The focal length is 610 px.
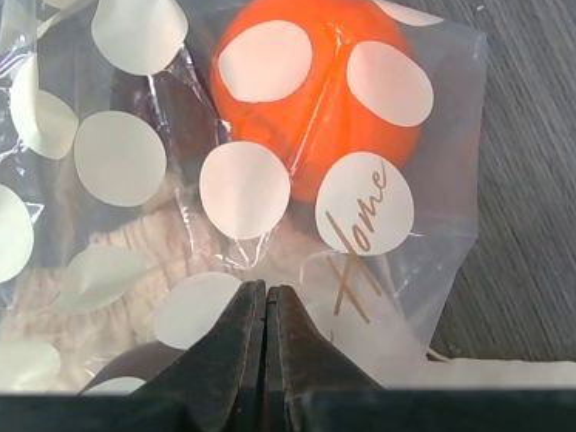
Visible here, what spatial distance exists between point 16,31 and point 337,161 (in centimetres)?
9.0

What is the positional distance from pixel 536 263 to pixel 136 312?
0.157 meters

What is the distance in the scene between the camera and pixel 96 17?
165mm

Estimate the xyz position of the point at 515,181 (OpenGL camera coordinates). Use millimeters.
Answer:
(89, 14, -239)

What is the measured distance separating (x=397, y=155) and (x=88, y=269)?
87mm

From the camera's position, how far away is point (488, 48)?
24.3 cm

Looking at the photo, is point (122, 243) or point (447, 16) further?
point (447, 16)

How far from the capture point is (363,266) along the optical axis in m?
0.152

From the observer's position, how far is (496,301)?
0.237 m

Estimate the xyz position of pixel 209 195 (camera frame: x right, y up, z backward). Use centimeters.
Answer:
(-2.1, 0.6, -16.6)

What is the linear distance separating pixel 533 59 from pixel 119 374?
19.5 cm

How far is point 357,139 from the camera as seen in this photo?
165 mm

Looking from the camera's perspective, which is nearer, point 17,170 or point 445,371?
point 17,170

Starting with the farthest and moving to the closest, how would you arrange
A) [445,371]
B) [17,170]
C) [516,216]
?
[516,216]
[445,371]
[17,170]

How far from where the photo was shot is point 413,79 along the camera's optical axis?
0.579 feet

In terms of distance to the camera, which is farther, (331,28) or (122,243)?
(331,28)

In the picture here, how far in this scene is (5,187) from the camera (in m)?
0.144

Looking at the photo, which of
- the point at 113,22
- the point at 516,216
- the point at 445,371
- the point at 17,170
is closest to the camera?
the point at 17,170

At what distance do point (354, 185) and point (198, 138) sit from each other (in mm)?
46

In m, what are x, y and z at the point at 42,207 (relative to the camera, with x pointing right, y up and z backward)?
(-0.060, 0.002, -0.147)

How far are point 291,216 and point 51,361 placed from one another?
7.1 cm

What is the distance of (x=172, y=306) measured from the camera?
15.7cm

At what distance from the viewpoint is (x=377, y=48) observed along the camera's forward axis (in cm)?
17.8
